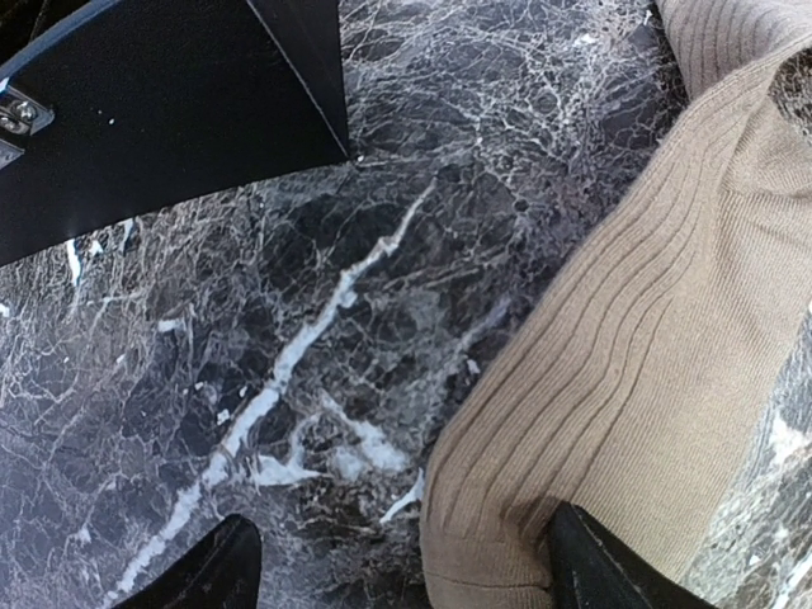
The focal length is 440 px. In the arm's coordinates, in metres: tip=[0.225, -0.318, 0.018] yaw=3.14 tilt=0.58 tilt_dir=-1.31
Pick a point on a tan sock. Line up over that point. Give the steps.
Tan sock: at (660, 330)
Going straight down, the gripper lands at: (412, 516)
Offset right in the image ≈ 0.062 m
Offset up in the image ≈ 0.044 m
Image right, in the arm's axes = (cos(yaw), sin(yaw)) = (cos(3.14), sin(3.14)) = (-1.000, 0.002)
Image up, in the arm's axes = (-sin(yaw), cos(yaw)) = (-0.002, -1.000)
Move = offset right · image right + offset up · image up = 0.062 · (-1.000, 0.002) + 0.044 · (-0.002, -1.000) = (-0.062, -0.044) m
Goal = tip + move = (0.225, -0.318) + (-0.062, -0.044) = (0.163, -0.362) m
Length of the move = √((-0.062)² + (-0.044)²) = 0.076 m
Lined up before moving (within 0.02 m)? 0.076 ≥ 0.02, so no
